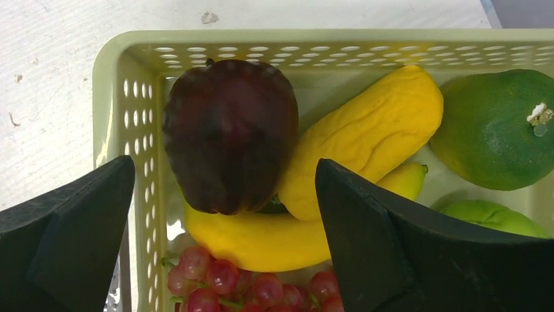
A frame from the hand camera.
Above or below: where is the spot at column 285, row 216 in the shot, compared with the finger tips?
Below

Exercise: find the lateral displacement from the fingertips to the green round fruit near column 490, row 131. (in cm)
Right 14.7 centimetres

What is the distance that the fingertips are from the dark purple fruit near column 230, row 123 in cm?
2.1 centimetres

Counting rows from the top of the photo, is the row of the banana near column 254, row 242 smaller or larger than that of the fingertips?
Larger

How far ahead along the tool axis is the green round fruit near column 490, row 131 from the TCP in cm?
3.4 centimetres

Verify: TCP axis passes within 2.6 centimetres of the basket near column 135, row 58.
Nope

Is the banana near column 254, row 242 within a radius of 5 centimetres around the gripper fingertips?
Nope

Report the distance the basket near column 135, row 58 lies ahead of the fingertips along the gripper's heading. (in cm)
4.6 centimetres

